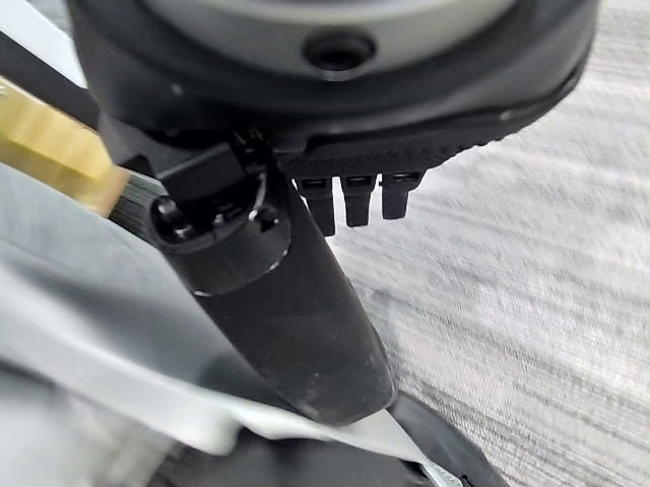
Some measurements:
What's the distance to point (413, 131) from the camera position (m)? 0.056 metres
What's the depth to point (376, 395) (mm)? 104 millimetres
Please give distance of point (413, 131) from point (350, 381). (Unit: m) 0.071 metres
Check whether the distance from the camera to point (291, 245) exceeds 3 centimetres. yes
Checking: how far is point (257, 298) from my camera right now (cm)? 6.6 centimetres
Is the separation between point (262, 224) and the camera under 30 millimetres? no
